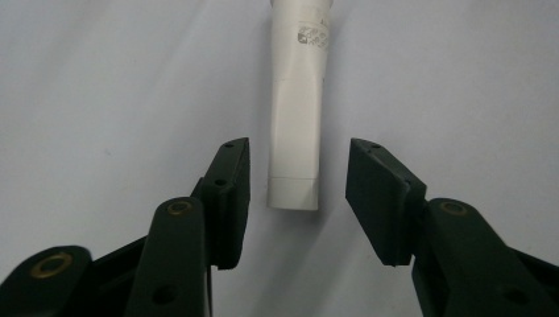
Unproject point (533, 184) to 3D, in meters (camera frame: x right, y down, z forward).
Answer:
(0.109, 0.011, 0.122)

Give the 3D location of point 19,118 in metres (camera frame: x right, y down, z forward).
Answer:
(-0.133, -0.021, 0.145)

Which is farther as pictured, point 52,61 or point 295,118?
point 52,61

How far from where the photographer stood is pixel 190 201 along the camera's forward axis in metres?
0.073

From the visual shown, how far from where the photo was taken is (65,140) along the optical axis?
0.142m

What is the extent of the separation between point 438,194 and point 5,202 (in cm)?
20.6

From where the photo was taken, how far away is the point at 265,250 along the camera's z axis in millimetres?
129

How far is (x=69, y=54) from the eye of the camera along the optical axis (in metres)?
0.146

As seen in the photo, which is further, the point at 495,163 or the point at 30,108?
the point at 30,108

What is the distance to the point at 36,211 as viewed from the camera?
13.9cm

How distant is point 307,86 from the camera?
0.112 meters

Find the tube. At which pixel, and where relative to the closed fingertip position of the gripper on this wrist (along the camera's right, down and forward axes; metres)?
(298, 124), offset (-0.002, -0.015, 0.001)

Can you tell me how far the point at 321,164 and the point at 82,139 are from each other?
0.118 meters

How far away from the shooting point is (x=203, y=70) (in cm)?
13.9

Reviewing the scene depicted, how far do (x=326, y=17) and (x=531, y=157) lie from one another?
0.107 metres

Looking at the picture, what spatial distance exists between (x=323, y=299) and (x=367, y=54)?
112 millimetres

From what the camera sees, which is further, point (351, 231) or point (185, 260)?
point (351, 231)

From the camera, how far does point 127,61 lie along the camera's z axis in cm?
14.3
